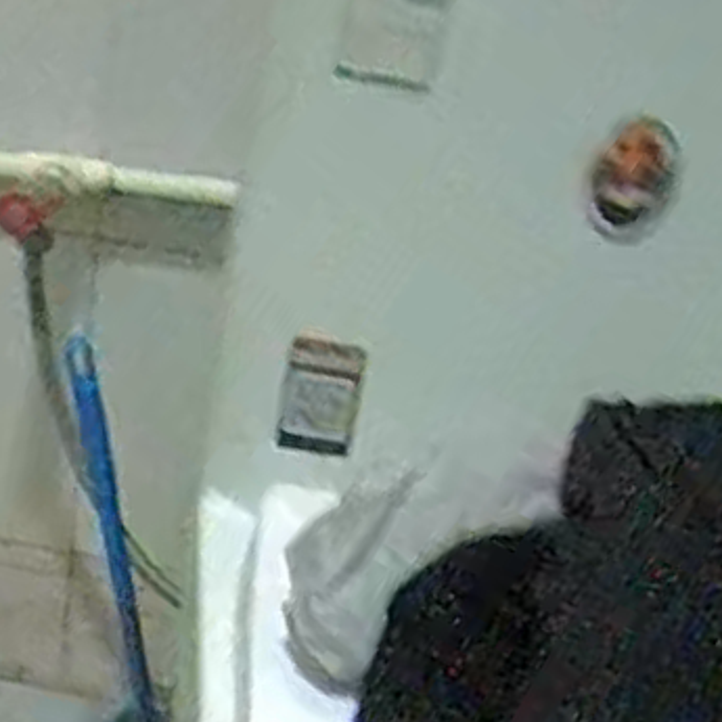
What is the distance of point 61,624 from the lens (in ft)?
3.382

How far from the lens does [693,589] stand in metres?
0.419

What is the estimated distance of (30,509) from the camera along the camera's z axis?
3.342 feet

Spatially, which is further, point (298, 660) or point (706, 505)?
point (298, 660)

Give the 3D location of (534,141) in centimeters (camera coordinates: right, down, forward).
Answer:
(8.3, -10.5, 66.1)

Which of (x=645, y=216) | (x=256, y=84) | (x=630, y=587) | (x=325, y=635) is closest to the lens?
(x=630, y=587)

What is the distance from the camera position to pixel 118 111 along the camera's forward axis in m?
0.875

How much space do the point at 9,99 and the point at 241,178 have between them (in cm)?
20.9

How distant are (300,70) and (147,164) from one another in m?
0.179

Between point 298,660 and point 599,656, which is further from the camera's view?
point 298,660

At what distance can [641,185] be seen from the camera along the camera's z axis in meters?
0.626

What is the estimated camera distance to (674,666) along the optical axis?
412mm

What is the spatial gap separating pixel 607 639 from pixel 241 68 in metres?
0.458

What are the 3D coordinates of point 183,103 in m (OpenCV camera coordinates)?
(-0.109, -0.157, 0.831)

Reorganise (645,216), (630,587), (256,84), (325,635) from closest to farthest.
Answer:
(630,587) → (325,635) → (645,216) → (256,84)

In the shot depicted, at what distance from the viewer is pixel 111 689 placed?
39.96 inches

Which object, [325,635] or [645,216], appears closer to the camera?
[325,635]

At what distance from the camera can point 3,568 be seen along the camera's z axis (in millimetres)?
1047

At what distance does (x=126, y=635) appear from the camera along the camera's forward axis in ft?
3.252

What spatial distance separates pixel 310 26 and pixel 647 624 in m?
0.396

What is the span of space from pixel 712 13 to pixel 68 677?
695 mm

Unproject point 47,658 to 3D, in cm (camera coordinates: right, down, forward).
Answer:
(-24.6, 23.2, 104.4)

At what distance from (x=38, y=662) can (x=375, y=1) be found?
63.2 cm
